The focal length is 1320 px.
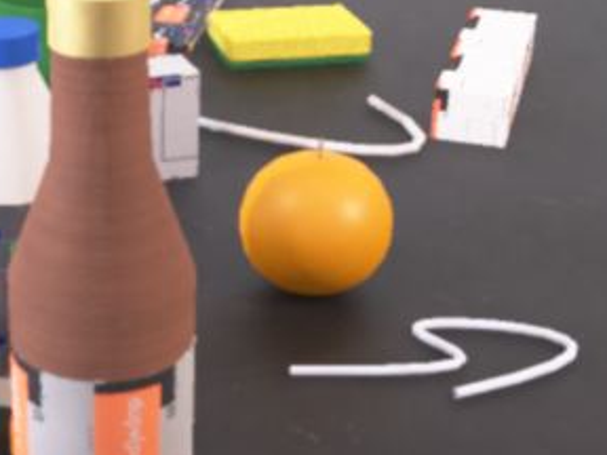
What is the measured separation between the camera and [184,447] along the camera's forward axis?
43.4 centimetres

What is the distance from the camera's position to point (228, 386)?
615mm

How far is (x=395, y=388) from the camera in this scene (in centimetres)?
62.4

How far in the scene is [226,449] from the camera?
1.870 feet
